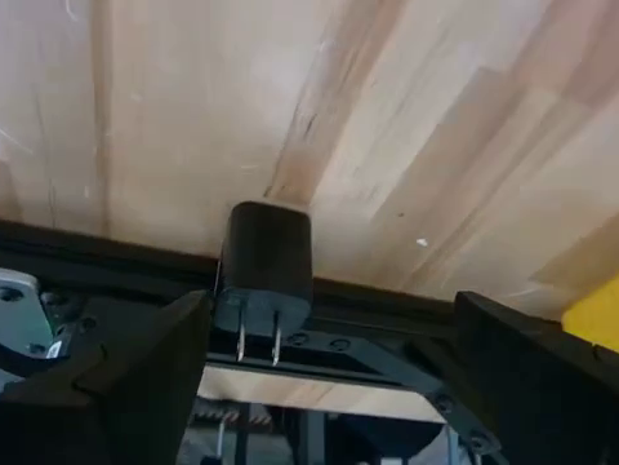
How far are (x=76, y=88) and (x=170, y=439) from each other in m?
0.10

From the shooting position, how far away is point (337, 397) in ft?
1.05

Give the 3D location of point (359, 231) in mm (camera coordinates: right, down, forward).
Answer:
(20, 0, 172)

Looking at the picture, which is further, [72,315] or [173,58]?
[72,315]

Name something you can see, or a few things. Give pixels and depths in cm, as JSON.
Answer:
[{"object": "black plug adapter", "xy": [266, 264], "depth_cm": 14.5}]

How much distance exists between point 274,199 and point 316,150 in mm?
28

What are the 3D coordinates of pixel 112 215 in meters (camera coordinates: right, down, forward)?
(-0.076, -0.007, 0.159)

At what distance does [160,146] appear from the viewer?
0.441ft

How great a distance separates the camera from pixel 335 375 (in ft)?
0.77

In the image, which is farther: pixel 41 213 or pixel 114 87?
pixel 41 213

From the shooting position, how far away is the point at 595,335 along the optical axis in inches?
7.72

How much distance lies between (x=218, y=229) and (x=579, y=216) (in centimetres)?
14.4

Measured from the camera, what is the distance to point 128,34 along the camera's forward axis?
10.6 cm

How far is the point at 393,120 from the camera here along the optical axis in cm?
13.0

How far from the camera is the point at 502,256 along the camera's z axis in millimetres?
189

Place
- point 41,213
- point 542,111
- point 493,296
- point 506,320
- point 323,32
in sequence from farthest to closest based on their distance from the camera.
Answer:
point 493,296, point 41,213, point 542,111, point 323,32, point 506,320

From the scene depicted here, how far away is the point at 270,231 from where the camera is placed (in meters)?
0.15

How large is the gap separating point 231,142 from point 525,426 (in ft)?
0.36
